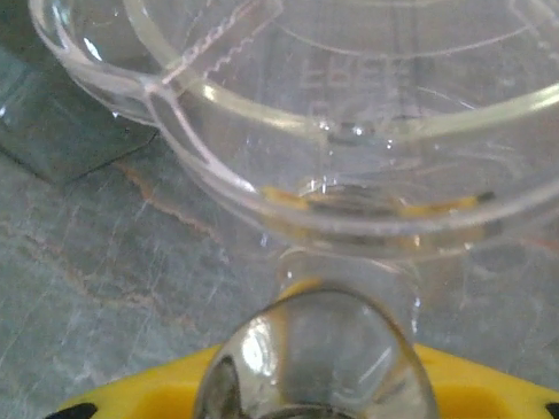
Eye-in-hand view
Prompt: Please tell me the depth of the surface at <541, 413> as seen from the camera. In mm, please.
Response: 59 mm

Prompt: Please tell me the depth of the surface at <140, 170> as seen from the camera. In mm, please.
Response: 190 mm

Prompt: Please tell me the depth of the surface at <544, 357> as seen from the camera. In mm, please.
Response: 126 mm

